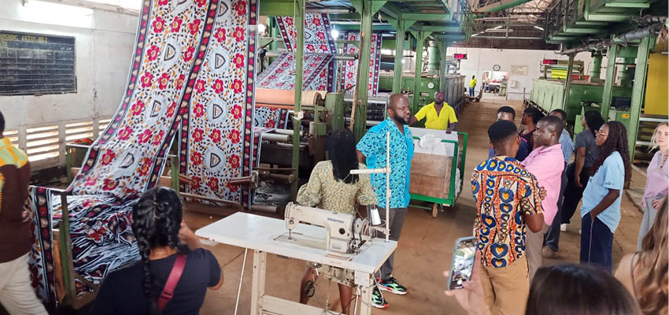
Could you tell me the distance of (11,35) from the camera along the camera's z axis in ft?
18.5

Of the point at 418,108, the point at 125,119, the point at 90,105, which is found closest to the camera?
the point at 125,119

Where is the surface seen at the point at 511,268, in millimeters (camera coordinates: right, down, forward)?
(947, 590, 2609)

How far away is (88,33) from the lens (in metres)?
6.78

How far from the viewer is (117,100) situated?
752 centimetres

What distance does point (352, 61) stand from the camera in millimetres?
11242

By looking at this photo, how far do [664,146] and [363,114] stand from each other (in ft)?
13.3

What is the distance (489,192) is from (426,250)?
2470 mm

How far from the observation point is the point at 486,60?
30.1 metres

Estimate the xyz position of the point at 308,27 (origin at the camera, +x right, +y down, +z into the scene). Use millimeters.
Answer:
(-434, -2132, 8055)

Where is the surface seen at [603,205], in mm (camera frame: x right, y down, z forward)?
(1944, 350, 3537)

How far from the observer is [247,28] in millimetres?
5395

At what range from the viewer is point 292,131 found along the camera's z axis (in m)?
6.46

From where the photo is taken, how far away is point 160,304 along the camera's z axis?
1.75 metres

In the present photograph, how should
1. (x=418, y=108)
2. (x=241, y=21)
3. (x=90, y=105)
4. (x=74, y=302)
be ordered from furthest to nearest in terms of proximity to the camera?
(x=418, y=108)
(x=90, y=105)
(x=241, y=21)
(x=74, y=302)

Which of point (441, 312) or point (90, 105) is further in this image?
point (90, 105)

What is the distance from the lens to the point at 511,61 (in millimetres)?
29625

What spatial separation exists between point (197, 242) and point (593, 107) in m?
11.3

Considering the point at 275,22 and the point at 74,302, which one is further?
the point at 275,22

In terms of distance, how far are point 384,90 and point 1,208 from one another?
10422 millimetres

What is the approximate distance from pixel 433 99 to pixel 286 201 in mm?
6260

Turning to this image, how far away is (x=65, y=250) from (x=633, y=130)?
8955 mm

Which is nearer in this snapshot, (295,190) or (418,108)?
(295,190)
